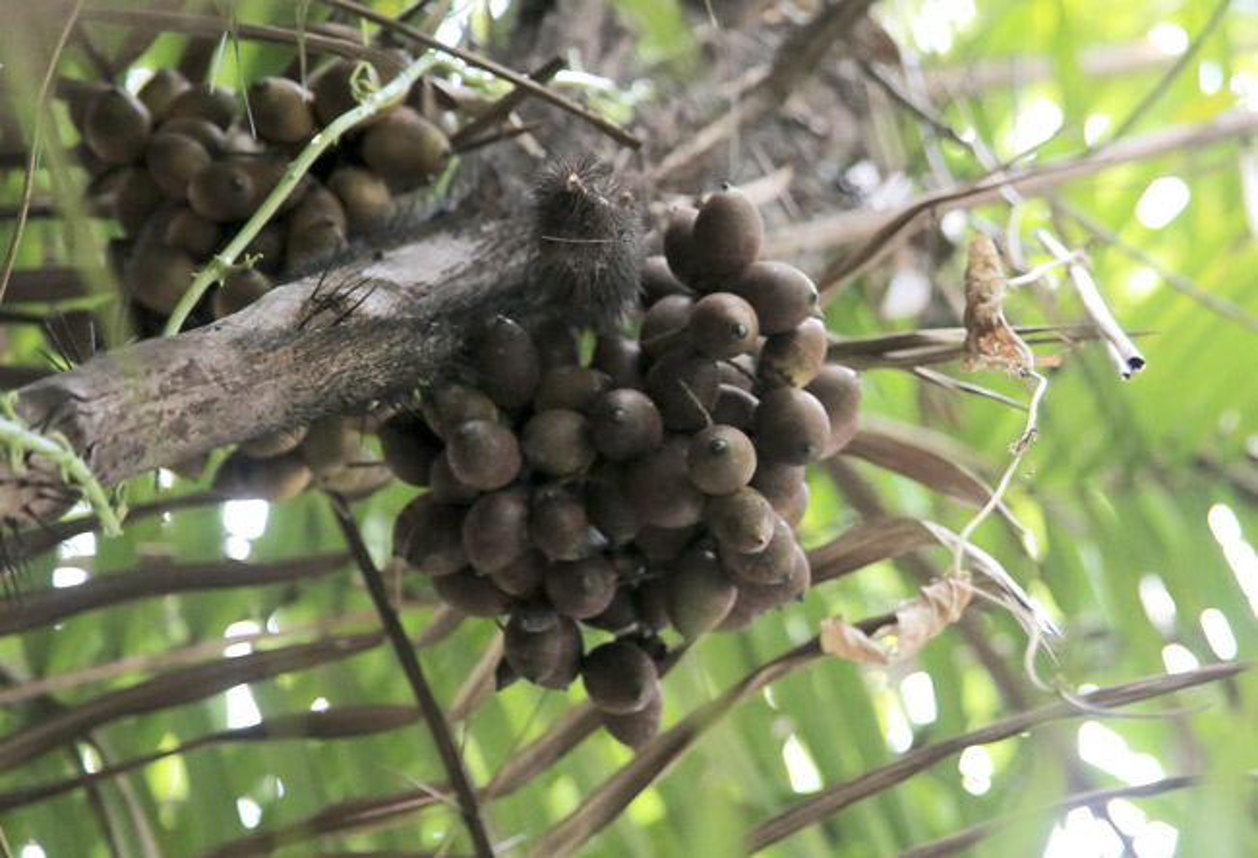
Find the true width of the palm fruit cluster at pixel x=631, y=467.
[A] 104 mm
[B] 201 mm

B

Would a 57 mm slot accommodate the brown palm fruit at pixel x=726, y=235 widthwise?
[A] No
[B] Yes

B

Camera distance of the green vine at pixel x=293, y=179?
[A] 274 mm
[B] 489 mm
[C] 874 mm

C

In the real world, how long is the dried leaf tip at pixel x=989, y=316?
[A] 61 mm
[B] 40 mm
[C] 93 mm

A

Work out how far the palm fruit cluster at pixel x=631, y=467 is from the green vine at pixel x=293, y=179.
[A] 190 mm
[B] 1728 mm
[C] 397 mm
[D] 828 mm

A

